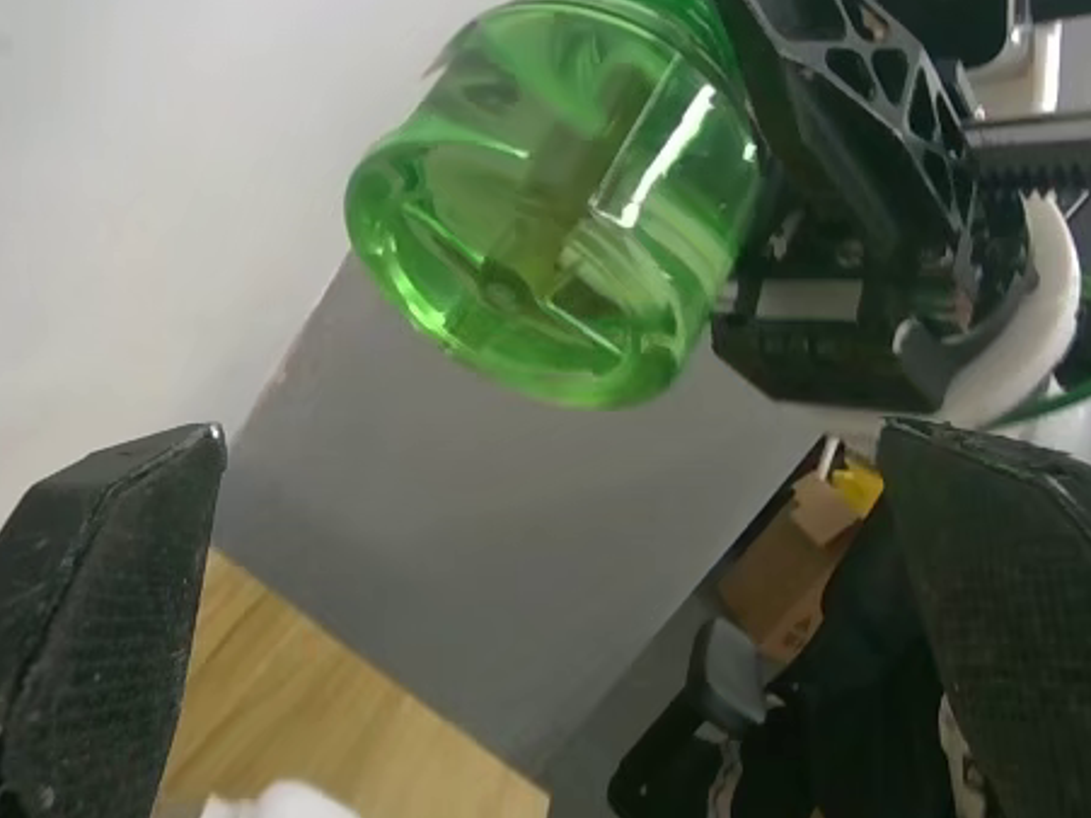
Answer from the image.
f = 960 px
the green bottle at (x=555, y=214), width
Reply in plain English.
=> The green bottle at (x=555, y=214): about 0.046m.
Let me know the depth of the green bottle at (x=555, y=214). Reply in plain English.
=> The camera is 0.116m from the green bottle at (x=555, y=214).
